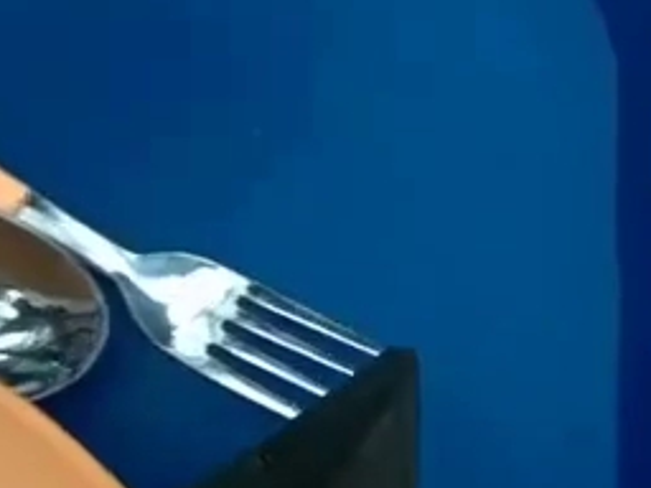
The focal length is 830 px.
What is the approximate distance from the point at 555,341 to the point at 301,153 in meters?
0.08

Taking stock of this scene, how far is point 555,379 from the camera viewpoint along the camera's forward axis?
0.657 ft

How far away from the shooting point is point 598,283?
0.21 meters

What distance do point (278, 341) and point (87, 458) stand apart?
0.161 feet

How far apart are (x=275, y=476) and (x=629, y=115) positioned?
0.18m

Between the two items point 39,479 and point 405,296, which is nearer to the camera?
point 39,479

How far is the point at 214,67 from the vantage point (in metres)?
0.21

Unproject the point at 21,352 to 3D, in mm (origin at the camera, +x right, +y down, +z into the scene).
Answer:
(-62, 23, 187)

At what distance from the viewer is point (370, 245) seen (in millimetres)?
204

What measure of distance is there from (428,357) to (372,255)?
0.03m

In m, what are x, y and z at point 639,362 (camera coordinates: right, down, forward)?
(0.080, 0.030, 0.201)

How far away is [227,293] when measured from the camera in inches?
7.83

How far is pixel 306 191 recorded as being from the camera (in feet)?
0.68

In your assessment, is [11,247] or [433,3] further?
[433,3]

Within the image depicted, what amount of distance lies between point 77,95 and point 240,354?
0.07 m

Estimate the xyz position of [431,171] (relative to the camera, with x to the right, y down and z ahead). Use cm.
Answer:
(2.7, -1.8, 21.0)

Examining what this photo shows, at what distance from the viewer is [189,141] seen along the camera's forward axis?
0.21 meters

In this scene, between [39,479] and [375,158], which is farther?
[375,158]

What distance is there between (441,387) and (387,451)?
4.62 inches

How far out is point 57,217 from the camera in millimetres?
199

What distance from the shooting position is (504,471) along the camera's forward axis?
7.66 inches
